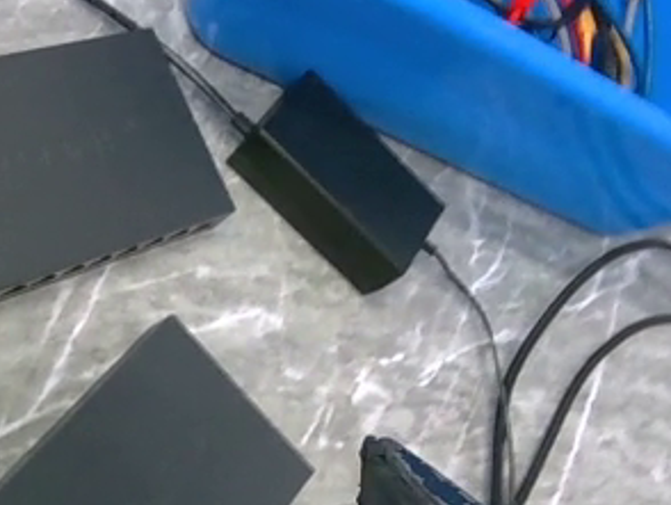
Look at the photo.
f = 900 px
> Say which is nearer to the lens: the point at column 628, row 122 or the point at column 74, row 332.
the point at column 74, row 332
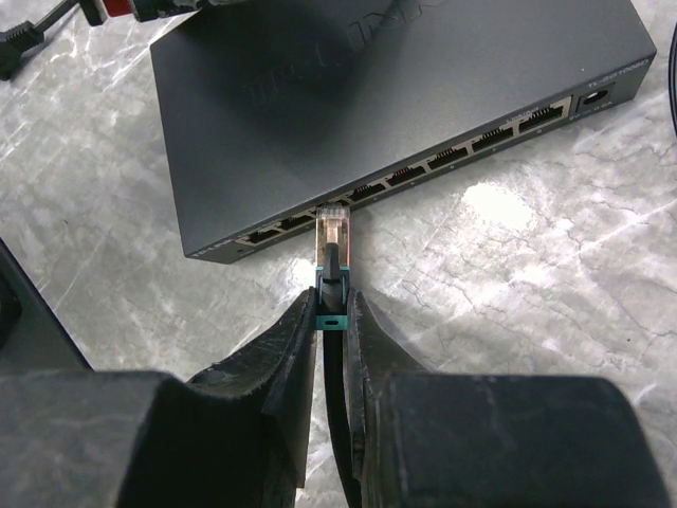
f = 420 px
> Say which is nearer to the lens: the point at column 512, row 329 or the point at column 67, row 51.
the point at column 512, row 329
